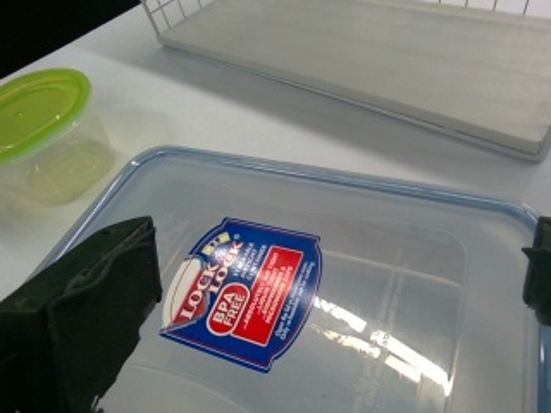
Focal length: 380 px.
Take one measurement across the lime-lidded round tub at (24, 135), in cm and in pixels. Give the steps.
Real size ≈ 9.3 cm
Edges: (5, 84), (43, 202)
Size in pixels = √((43 − 5)² + (202 − 84)²) = 124 px
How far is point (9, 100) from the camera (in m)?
0.275
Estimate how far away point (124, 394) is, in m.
0.187
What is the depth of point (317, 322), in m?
0.193
